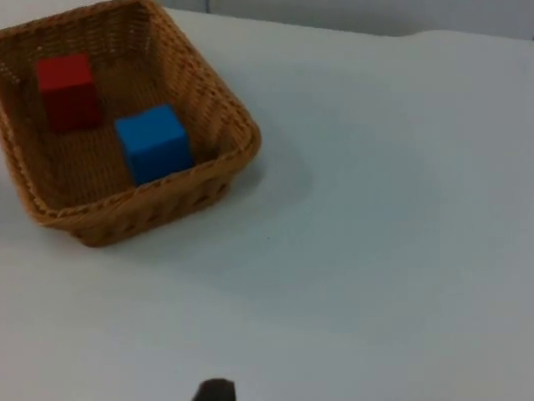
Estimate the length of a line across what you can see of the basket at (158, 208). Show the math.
Actual span ≈ 19.6 cm
Opposite edges: (5, 156), (218, 76)
Apparent span = √((218 - 5)² + (156 - 76)²) = 228 px
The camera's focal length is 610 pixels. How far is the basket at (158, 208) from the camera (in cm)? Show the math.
Distance from the camera = focal length · actual span / apparent span = 610 · 19.6 / 228 = 52.4 cm
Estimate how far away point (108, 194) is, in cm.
54.1
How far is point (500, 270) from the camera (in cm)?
48.6
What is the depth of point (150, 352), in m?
0.449
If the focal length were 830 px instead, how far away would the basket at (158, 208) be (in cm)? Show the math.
Distance from the camera = focal length · actual span / apparent span = 830 · 19.6 / 228 = 71.4 cm
